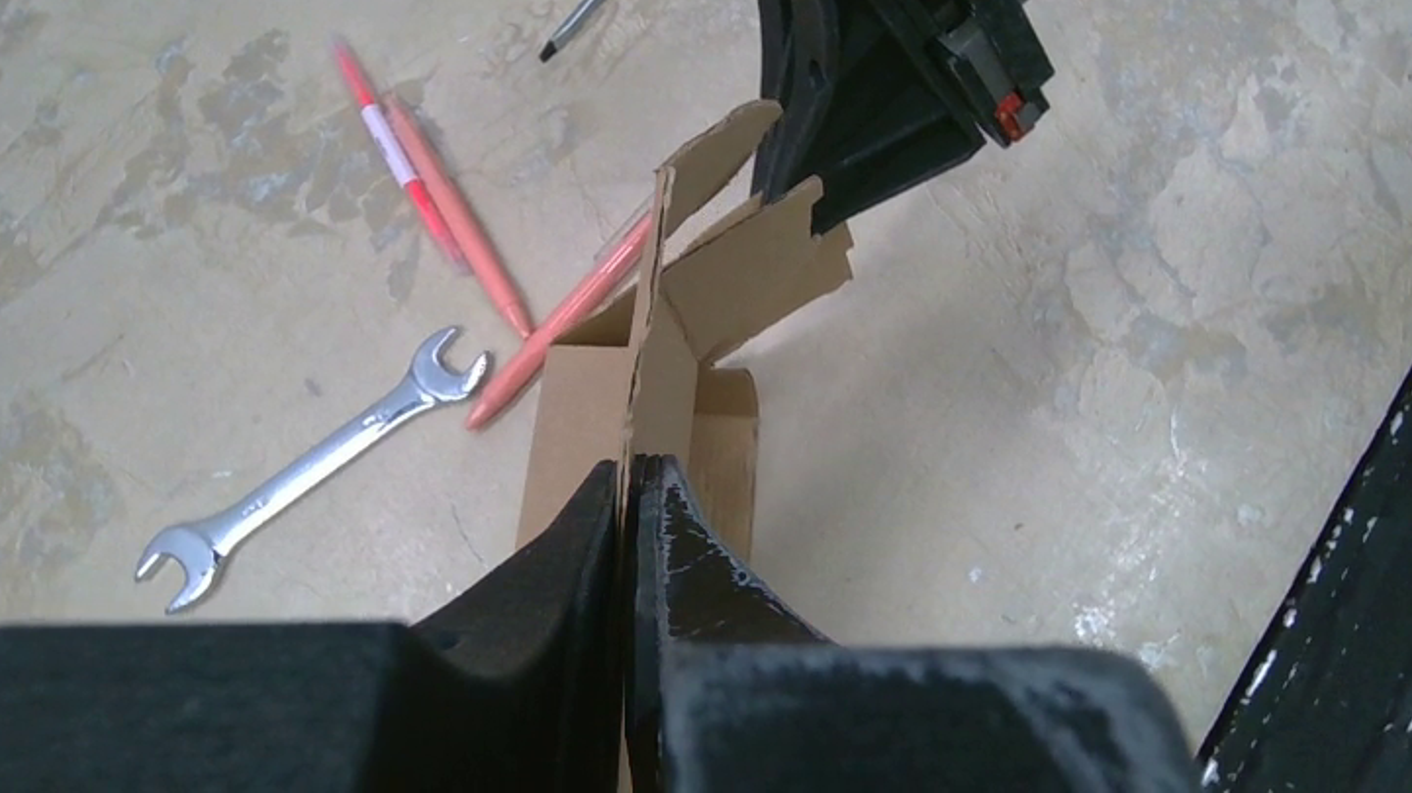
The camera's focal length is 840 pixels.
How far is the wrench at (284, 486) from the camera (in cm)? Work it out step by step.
True size ≈ 13.7 cm
Edges: (182, 565), (445, 364)
Size in the image = √((445 - 182)² + (565 - 364)²) = 331 px
Depth = focal length × true size / size in the image = 840 × 13.7 / 331 = 34.8 cm
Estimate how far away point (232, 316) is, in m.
0.388
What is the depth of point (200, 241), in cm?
40.1
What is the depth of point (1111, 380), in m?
0.344
